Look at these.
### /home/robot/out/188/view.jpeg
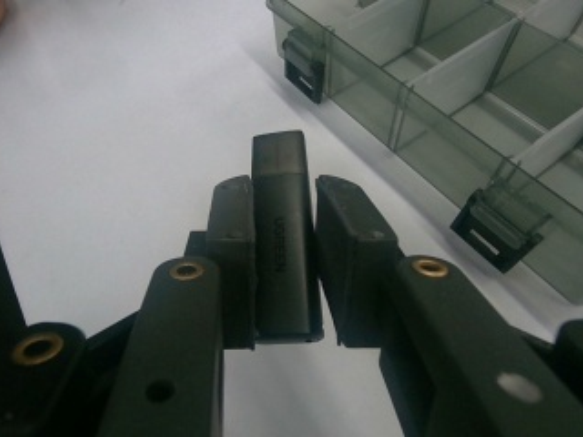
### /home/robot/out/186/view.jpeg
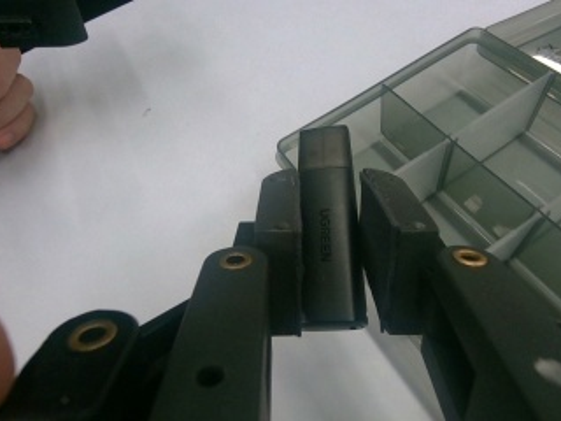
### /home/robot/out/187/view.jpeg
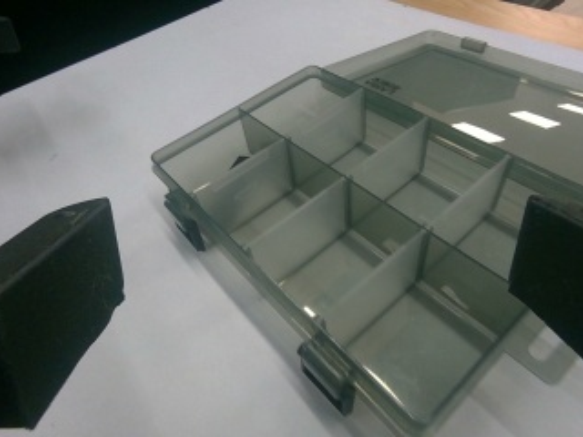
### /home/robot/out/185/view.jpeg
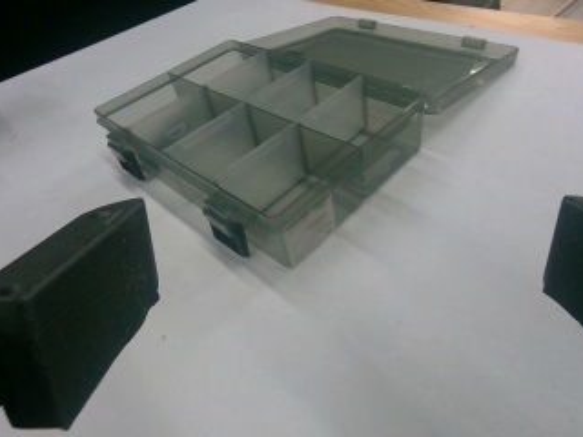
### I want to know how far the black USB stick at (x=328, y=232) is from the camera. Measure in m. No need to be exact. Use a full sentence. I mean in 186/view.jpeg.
From the look of it, the black USB stick at (x=328, y=232) is 0.10 meters from the camera.

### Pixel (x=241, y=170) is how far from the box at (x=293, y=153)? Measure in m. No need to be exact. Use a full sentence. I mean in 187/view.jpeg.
The vector from the box at (x=293, y=153) to pixel (x=241, y=170) has a length of 0.03 meters.

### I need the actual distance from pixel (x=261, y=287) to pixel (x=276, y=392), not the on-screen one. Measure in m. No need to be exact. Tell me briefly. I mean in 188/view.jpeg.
The distance from pixel (x=261, y=287) to pixel (x=276, y=392) is 0.06 meters.

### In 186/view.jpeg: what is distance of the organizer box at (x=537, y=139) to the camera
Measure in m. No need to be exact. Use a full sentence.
The estimated depth of the organizer box at (x=537, y=139) from the camera is 0.20 meters.

